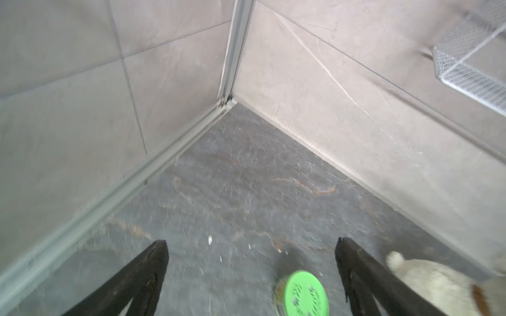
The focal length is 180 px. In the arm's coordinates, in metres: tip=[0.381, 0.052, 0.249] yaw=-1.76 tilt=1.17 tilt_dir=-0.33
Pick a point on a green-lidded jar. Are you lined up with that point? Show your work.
Green-lidded jar: at (299, 292)
Spot straight below the gripper: (204, 284)
Gap right in the image ≈ 0.129 m
Gap up in the image ≈ -0.010 m
Image right, in the arm's axes = (cos(yaw), sin(yaw)) = (cos(-1.76), sin(-1.76)) = (-0.188, -0.982)
Image up, in the arm's axes = (-sin(yaw), cos(yaw)) = (0.982, -0.188)
Move = gap right × image right + gap up × image up = 0.129 × (-0.188, -0.982) + (-0.010) × (0.982, -0.188) = (-0.034, -0.125) m
Target = tip + move = (0.381, 0.052) + (-0.034, -0.125) = (0.347, -0.073) m
Length of the move = √((-0.034)² + (-0.125)²) = 0.130 m
Lined up (within 0.02 m)? 0.130 ≥ 0.02, so no
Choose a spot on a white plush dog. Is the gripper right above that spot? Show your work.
White plush dog: at (462, 297)
Spot straight below the gripper: (204, 284)
Gap right in the image ≈ 0.369 m
Gap up in the image ≈ -0.017 m
Image right, in the arm's axes = (cos(yaw), sin(yaw)) = (cos(-1.76), sin(-1.76)) = (-0.188, -0.982)
Image up, in the arm's axes = (-sin(yaw), cos(yaw)) = (0.982, -0.188)
Move = gap right × image right + gap up × image up = 0.369 × (-0.188, -0.982) + (-0.017) × (0.982, -0.188) = (-0.086, -0.359) m
Target = tip + move = (0.381, 0.052) + (-0.086, -0.359) = (0.295, -0.307) m
Length of the move = √((-0.086)² + (-0.359)²) = 0.369 m
Lined up (within 0.02 m)? 0.369 ≥ 0.02, so no
